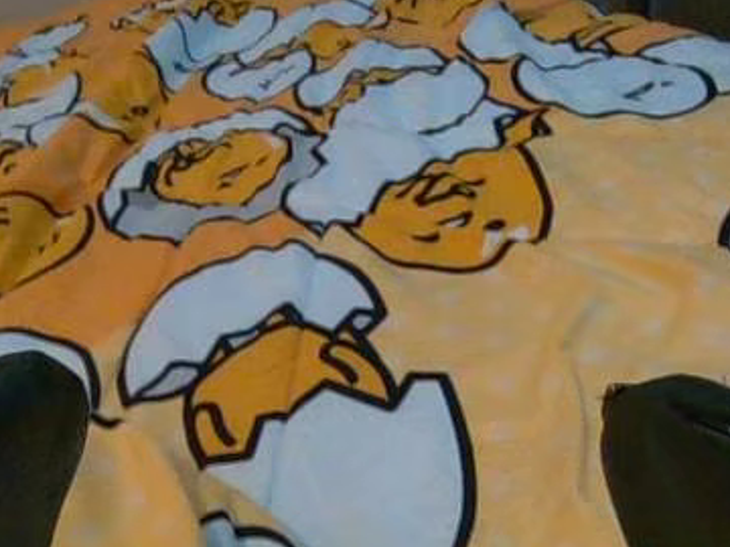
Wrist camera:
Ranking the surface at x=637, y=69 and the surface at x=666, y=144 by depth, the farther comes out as the surface at x=637, y=69.
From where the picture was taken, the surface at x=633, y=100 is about 555 mm away.
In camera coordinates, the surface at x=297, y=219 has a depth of 510 mm.
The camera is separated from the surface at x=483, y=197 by 492 mm.
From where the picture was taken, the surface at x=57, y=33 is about 1054 mm away.
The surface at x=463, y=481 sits 325 mm from the camera.
